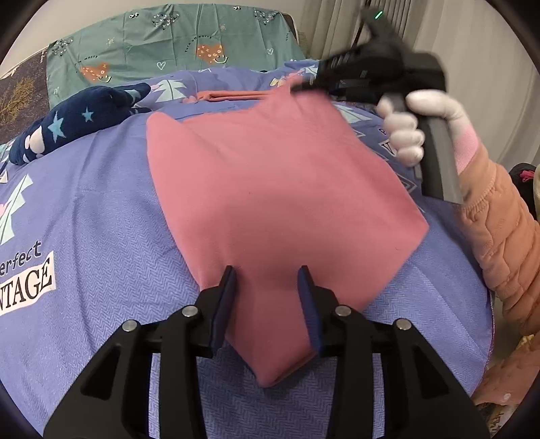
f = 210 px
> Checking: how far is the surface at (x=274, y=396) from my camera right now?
8.1cm from the camera.
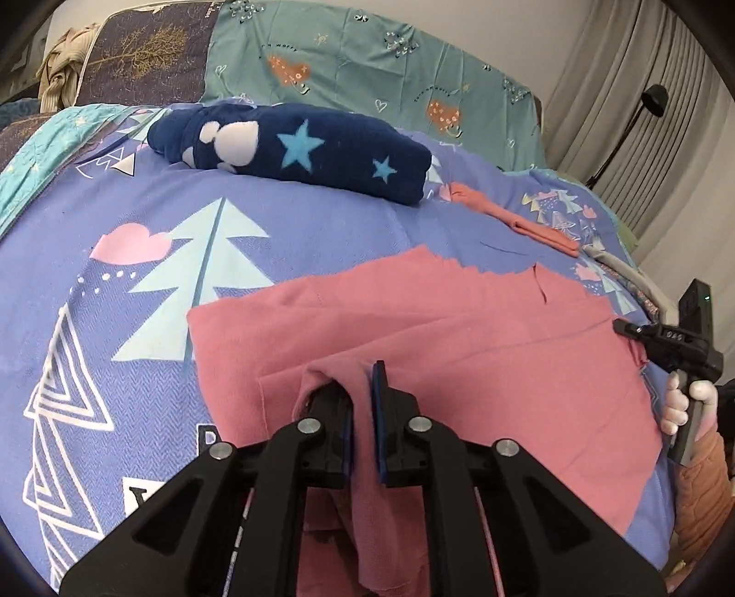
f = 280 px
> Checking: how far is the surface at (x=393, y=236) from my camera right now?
24.6cm from the camera.
